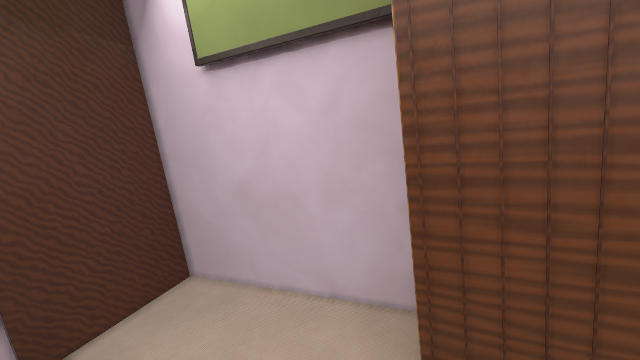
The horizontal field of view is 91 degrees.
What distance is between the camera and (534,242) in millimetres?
817

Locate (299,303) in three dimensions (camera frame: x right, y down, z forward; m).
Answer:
(-0.107, 0.646, 1.661)

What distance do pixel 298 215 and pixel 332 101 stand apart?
0.600 m

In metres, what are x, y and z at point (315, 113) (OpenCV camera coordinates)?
(-0.020, -0.302, 1.443)

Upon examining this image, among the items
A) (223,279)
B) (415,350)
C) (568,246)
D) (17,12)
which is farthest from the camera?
(223,279)

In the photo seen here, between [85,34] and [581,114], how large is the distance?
207.0cm

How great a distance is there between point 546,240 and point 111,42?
6.987 feet

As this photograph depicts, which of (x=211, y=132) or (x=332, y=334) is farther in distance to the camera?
(x=211, y=132)

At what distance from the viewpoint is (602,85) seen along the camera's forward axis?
68.3cm

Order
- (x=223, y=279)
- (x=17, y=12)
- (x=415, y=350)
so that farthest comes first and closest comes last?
(x=223, y=279) → (x=17, y=12) → (x=415, y=350)

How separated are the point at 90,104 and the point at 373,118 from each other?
4.686ft

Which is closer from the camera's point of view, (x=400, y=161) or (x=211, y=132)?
(x=400, y=161)

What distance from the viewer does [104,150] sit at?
65.82 inches

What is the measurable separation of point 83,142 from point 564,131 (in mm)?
1943

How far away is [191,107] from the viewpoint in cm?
176.5

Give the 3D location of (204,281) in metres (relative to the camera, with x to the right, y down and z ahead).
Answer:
(-0.743, 0.653, 2.041)

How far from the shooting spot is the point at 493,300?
0.900 metres

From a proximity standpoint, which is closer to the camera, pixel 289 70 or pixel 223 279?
pixel 289 70

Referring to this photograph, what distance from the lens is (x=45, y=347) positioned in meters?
1.428

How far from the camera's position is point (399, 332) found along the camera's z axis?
4.442ft

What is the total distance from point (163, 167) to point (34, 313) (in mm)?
936

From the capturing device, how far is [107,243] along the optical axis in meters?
1.673

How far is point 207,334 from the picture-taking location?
4.978 feet
